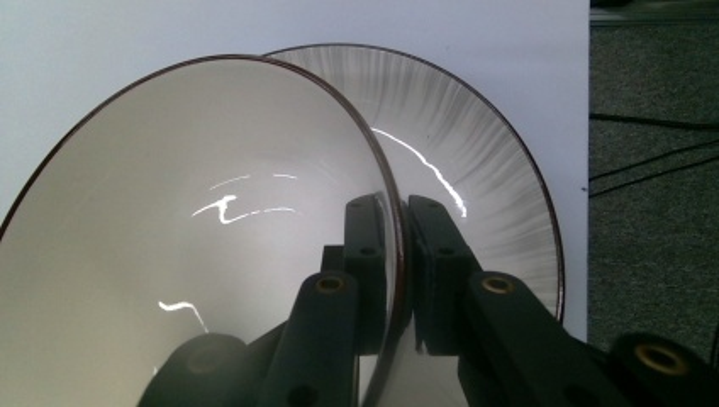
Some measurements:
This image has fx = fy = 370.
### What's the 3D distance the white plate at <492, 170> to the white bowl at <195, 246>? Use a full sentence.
The distance from the white plate at <492, 170> to the white bowl at <195, 246> is 117 mm.

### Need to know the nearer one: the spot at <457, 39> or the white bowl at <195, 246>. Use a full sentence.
Between the white bowl at <195, 246> and the spot at <457, 39>, the nearer to the camera turns out to be the white bowl at <195, 246>.

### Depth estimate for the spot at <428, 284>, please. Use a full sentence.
In camera coordinates, the spot at <428, 284> has a depth of 75 mm.

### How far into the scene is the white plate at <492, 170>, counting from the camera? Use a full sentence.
The range from the camera to the white plate at <492, 170> is 134 mm.

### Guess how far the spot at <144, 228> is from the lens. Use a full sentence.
From the viewpoint of this photo, the spot at <144, 228> is 141 mm away.

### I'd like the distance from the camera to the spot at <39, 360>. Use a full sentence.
From the lens, the spot at <39, 360> is about 109 mm away.

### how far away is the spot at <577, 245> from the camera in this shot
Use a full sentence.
From where the picture was taken, the spot at <577, 245> is about 139 mm away.

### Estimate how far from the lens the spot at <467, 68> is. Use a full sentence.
The z-distance from the camera to the spot at <467, 68> is 177 mm.

